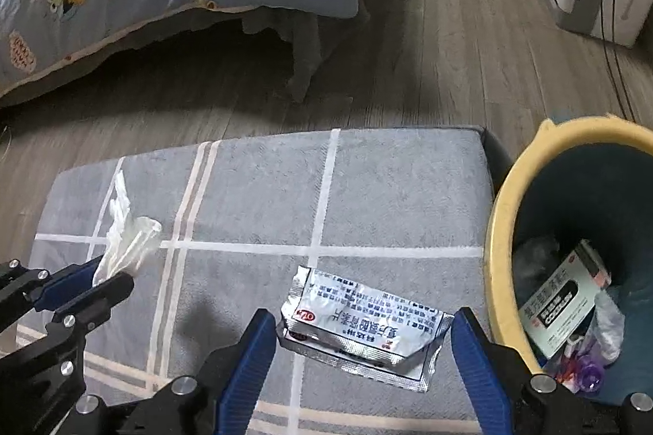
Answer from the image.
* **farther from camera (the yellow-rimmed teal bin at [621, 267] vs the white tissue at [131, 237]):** yellow-rimmed teal bin
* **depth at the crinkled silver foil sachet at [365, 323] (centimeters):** 11.4
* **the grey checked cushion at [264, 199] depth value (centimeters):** 28.0
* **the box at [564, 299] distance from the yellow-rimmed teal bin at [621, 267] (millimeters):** 92
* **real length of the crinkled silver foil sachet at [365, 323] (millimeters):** 57
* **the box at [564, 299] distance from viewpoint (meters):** 0.344
